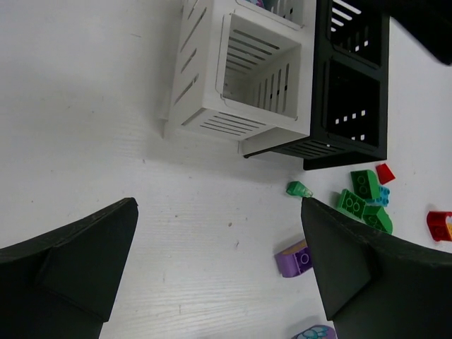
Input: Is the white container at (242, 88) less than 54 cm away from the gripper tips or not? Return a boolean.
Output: True
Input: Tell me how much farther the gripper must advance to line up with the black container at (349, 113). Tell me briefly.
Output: About 18.6 cm, forward only.
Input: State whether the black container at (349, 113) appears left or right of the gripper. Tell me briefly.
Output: Right, as far as I can tell.
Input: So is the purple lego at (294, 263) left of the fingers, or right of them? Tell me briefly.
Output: Right, I think.
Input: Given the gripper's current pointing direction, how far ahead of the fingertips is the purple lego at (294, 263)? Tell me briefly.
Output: Roughly 5.6 cm.
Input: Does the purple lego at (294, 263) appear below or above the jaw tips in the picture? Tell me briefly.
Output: In the picture, the purple lego at (294, 263) is below the jaw tips.
